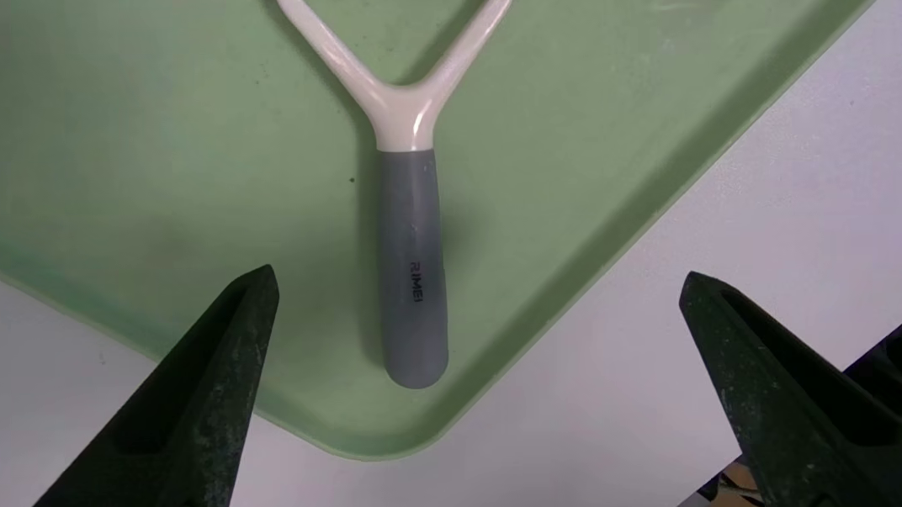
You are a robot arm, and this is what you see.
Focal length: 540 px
Prompt: If the photo is revealed on screen with a downward wipe, which of the grey handle or the peeler shows up first?
Response: The peeler

Prompt: A scan reads the image's pixels row by row starting from the top. Which does it reach first, the grey handle or the peeler?
Response: The peeler

